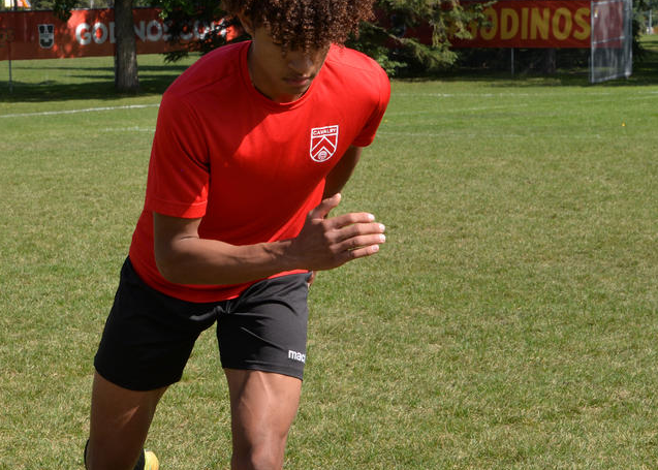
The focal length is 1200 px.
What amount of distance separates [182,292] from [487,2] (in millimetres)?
39925

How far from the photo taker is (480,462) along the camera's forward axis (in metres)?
6.10

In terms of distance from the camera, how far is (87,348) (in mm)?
8202

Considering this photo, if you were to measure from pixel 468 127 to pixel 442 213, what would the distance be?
10146mm

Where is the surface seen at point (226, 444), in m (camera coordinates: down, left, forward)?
(1.14, 0.55, 6.41)

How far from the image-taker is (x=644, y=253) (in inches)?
443

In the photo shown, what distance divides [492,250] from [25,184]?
728 centimetres

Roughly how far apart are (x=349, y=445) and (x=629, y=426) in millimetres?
1565

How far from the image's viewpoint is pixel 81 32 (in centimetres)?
4188

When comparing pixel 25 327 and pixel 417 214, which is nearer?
pixel 25 327

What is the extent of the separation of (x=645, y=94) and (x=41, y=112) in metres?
15.3

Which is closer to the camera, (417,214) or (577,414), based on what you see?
(577,414)

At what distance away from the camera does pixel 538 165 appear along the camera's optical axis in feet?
56.8

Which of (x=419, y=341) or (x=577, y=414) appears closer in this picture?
(x=577, y=414)

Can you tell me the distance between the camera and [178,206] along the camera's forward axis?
361 centimetres

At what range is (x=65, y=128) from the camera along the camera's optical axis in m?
25.0

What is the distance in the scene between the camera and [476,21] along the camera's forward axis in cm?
4305

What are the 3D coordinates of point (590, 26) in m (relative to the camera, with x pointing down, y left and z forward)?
(-6.68, -8.37, 39.70)

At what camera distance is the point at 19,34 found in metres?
37.3

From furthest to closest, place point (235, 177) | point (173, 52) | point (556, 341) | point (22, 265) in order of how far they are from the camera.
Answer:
point (173, 52)
point (22, 265)
point (556, 341)
point (235, 177)

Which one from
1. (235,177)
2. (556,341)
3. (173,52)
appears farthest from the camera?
(173,52)

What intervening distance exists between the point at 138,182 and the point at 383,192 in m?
3.49

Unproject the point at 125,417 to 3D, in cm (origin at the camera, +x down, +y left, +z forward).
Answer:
(68, 75, 436)
